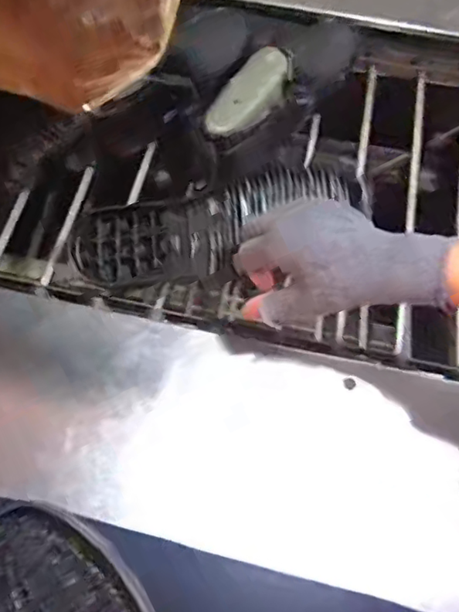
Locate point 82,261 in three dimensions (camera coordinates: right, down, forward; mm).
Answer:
(-161, -48, 610)

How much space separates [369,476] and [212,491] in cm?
14.6

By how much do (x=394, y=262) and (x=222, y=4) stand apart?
50.7cm

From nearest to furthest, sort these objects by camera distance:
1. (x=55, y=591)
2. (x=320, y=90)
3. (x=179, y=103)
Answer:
(x=55, y=591), (x=179, y=103), (x=320, y=90)

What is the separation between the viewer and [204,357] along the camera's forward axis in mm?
580

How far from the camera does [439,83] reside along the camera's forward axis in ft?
2.779

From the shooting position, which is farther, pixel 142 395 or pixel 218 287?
pixel 218 287

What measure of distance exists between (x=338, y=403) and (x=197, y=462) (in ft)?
0.490

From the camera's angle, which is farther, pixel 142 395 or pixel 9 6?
pixel 142 395

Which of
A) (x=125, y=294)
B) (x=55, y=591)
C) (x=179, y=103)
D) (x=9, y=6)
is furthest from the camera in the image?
(x=179, y=103)

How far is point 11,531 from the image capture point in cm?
43.6

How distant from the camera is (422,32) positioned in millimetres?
812

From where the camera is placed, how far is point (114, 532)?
1.535ft

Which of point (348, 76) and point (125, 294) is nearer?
point (125, 294)

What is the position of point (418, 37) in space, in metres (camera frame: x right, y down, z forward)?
(0.251, -0.365, 0.821)

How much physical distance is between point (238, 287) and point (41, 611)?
348 mm

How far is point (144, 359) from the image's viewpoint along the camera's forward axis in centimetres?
56.5

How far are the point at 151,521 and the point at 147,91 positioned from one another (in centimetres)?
46.4

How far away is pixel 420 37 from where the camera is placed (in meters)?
0.821

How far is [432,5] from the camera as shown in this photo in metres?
0.896

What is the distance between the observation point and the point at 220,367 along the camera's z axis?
0.579 metres

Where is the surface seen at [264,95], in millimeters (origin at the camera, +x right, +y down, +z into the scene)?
(35, -229, 638)

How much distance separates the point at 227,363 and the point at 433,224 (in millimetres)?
565
